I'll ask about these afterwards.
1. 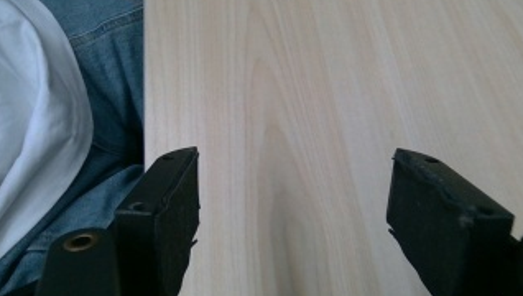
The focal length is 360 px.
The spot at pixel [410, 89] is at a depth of 20 centimeters.
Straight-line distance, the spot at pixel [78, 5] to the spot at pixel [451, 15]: 32 centimeters.
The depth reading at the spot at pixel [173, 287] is 8 centimeters.
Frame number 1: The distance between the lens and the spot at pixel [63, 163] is 27 centimeters.
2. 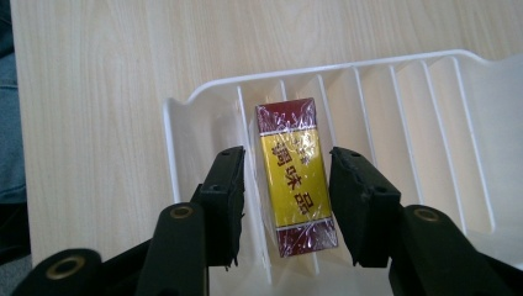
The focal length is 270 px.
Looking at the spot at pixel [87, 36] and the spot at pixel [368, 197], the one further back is the spot at pixel [87, 36].
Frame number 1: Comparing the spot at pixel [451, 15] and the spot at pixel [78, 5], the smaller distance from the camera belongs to the spot at pixel [451, 15].
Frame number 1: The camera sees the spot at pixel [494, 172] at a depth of 18 centimeters.
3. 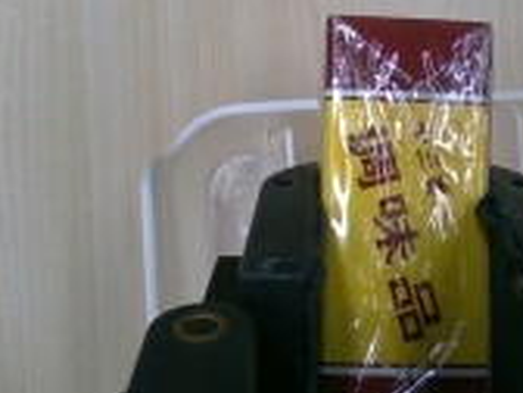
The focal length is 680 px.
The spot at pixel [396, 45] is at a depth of 9 centimeters.
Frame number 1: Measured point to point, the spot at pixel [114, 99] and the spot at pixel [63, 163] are 9 centimeters apart.
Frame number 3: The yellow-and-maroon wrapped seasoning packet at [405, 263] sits 9 centimeters from the camera.
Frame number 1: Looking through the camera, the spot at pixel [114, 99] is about 34 centimeters away.
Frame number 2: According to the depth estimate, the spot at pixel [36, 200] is 21 centimeters from the camera.
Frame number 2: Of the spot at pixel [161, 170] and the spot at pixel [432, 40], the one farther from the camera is the spot at pixel [432, 40].
